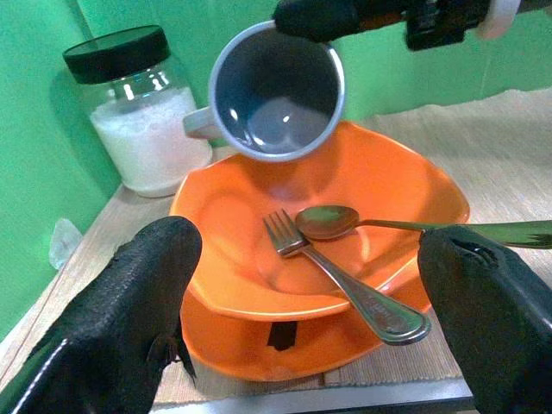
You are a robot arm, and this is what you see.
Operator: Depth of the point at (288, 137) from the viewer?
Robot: It's about 23.1 centimetres away.
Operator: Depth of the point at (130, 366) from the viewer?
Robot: It's about 6.4 centimetres away.
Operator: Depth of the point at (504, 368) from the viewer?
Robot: It's about 6.7 centimetres away.
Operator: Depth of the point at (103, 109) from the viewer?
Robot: It's about 32.3 centimetres away.
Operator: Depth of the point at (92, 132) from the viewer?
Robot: It's about 37.3 centimetres away.
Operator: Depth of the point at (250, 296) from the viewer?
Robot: It's about 18.8 centimetres away.
